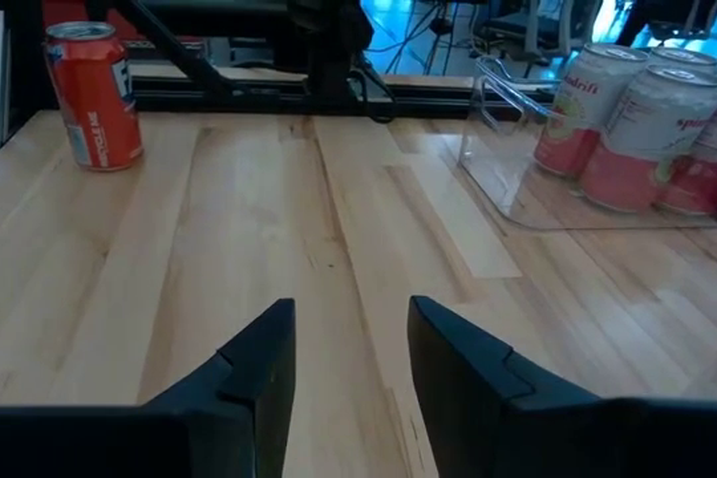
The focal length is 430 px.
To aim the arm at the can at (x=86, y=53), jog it 7.4 inches to the left and 3.0 inches up.
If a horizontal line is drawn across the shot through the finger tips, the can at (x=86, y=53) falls above it.
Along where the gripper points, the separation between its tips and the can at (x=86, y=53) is 11.3 inches.
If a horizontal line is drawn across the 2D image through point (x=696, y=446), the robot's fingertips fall above it.
